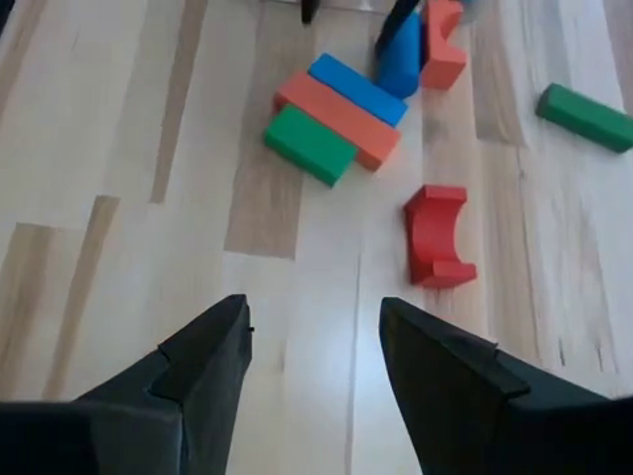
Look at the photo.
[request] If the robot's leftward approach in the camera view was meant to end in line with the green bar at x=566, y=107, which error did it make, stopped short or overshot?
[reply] Overshot
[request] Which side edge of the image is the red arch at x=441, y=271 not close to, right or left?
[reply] Left
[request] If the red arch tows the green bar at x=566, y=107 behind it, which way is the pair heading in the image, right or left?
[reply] Left
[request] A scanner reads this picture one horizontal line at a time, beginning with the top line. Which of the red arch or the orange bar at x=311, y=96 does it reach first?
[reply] The orange bar
